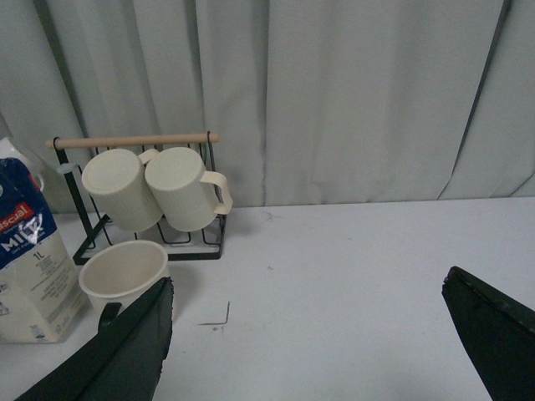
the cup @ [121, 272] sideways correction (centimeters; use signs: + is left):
19.3
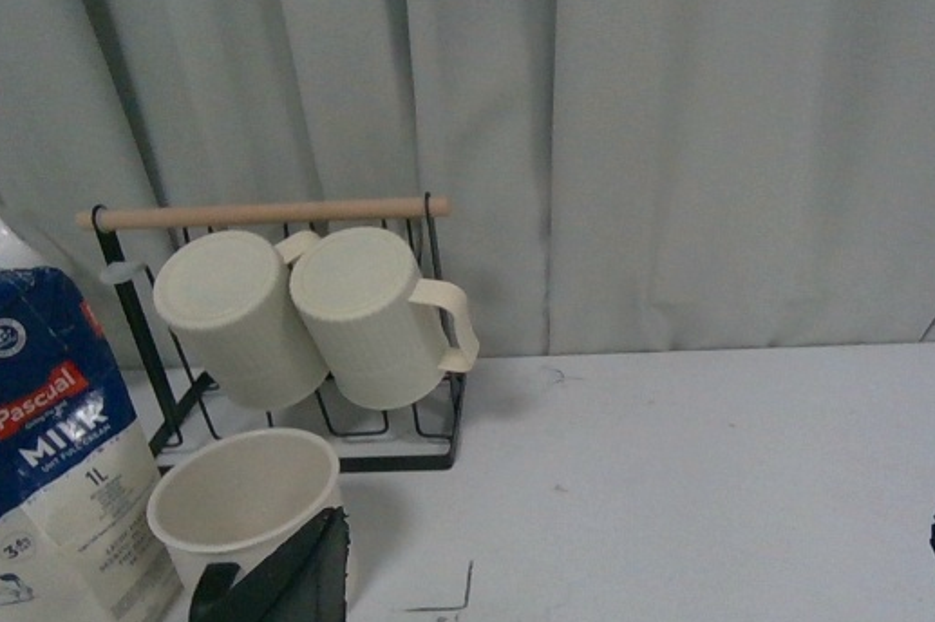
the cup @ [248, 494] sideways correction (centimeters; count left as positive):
18.9
